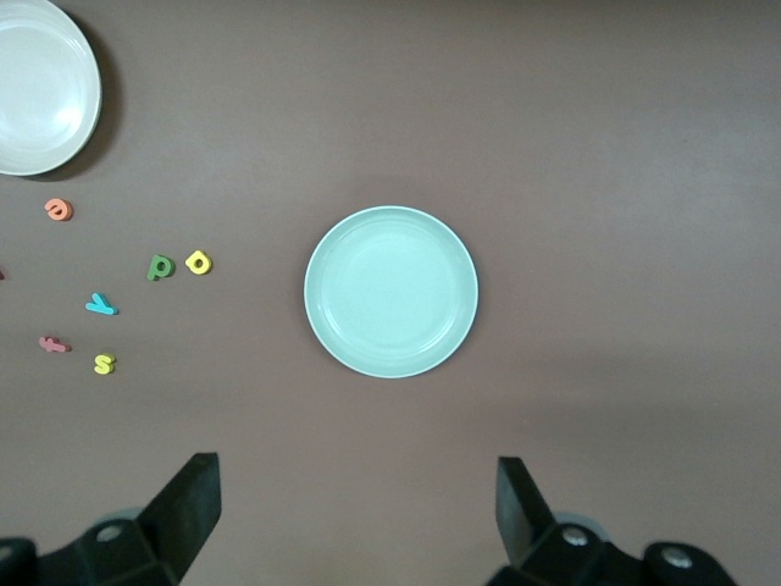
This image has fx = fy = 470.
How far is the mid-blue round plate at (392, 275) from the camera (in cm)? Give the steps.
Real size ≈ 19.8 cm
Edges: (304, 292), (477, 292)
Size in pixels = 477 − 304 = 173 px
Depth = focal length × real size / size in pixels = 470 × 19.8 / 173 = 53.8 cm
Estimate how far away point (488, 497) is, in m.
0.59
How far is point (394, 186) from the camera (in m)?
0.55
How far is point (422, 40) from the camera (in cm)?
52.9
